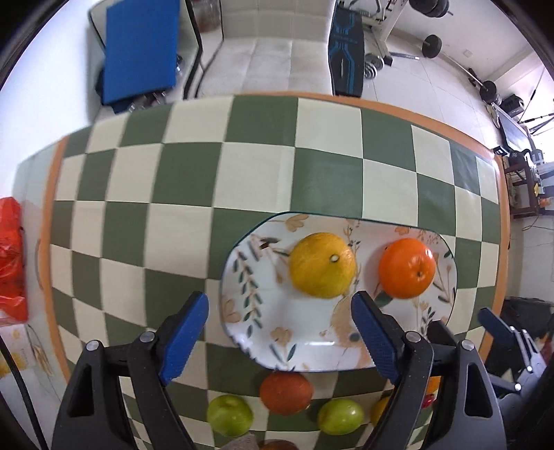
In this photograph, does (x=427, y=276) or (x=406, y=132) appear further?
(x=406, y=132)

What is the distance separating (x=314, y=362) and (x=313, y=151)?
0.222 meters

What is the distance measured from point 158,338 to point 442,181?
1.114 feet

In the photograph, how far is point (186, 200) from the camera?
0.211 metres

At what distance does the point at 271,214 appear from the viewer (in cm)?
21.3

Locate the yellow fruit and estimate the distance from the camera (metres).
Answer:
[322, 265], 0.170 metres

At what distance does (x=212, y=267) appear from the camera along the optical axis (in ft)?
0.687

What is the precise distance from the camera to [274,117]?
0.714 feet

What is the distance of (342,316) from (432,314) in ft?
0.416

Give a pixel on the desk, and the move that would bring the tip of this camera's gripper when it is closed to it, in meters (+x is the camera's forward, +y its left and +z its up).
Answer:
[242, 173], offset (0.084, 0.038, 0.099)

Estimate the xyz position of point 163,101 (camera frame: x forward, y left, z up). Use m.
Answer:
(0.515, 0.373, 0.434)

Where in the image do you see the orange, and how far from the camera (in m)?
(407,268), 0.175 m

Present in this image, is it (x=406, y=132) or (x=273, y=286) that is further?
(x=406, y=132)

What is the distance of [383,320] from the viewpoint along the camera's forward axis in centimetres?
8.6

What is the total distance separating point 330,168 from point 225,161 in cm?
11.4

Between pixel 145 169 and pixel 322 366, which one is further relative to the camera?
pixel 145 169

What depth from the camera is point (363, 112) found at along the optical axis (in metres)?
0.222

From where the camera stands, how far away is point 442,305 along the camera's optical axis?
200mm

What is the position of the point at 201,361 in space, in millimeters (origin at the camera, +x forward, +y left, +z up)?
(205, 90, -148)

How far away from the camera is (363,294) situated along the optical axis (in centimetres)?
10.7
